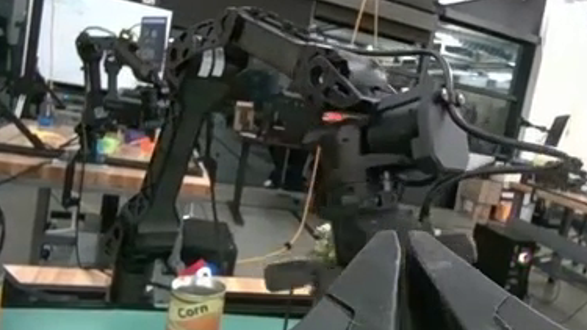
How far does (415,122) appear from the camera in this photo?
38.7 cm

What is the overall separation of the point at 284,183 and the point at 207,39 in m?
4.128

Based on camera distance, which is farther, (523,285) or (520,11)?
(520,11)

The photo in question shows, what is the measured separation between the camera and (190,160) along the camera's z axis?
0.702 metres

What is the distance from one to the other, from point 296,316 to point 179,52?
430 mm

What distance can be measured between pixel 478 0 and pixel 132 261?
4887 mm

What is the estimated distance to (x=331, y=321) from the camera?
0.068 metres

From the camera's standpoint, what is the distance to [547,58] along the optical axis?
4.734 metres

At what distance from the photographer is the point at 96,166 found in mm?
1617

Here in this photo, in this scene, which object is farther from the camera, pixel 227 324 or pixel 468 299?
pixel 227 324

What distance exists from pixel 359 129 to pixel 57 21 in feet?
13.012

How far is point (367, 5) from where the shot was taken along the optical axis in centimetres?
471.6

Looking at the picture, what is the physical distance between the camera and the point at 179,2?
440.1 centimetres

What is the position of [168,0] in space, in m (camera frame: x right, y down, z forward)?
(-1.009, -1.350, 4.380)

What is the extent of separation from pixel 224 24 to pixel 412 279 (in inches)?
21.09

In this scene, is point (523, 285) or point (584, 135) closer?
point (523, 285)

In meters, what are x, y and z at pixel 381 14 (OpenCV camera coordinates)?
(0.828, -1.405, 4.728)

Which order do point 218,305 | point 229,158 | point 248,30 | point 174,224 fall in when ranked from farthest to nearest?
point 229,158, point 174,224, point 218,305, point 248,30

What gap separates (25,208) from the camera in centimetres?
244.6

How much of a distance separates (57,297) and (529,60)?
5.213 m

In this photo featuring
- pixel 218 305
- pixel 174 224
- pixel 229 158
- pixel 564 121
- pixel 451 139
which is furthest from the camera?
pixel 229 158

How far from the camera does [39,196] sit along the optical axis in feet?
8.154

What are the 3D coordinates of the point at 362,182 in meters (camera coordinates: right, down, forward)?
(0.059, 0.015, 0.427)
